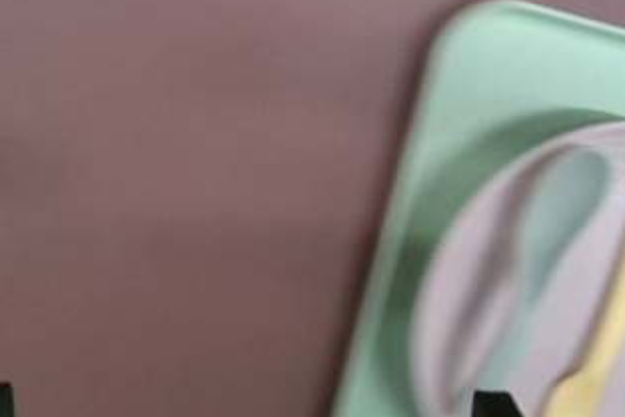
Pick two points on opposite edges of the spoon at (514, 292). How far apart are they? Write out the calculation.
Real size ≈ 14.4 cm
Edge pixels: (453, 412), (590, 148)
Size in the image = √((590 - 453)² + (412 - 148)²) = 297 px
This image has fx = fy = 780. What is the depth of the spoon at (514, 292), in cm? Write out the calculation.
Distance = focal length · real size / size in the image = 780 · 14.4 / 297 = 37.8 cm
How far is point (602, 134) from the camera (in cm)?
35.9
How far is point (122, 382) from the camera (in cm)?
35.2
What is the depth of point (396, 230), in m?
0.361
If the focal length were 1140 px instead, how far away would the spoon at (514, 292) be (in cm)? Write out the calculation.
Distance = focal length · real size / size in the image = 1140 · 14.4 / 297 = 55.3 cm
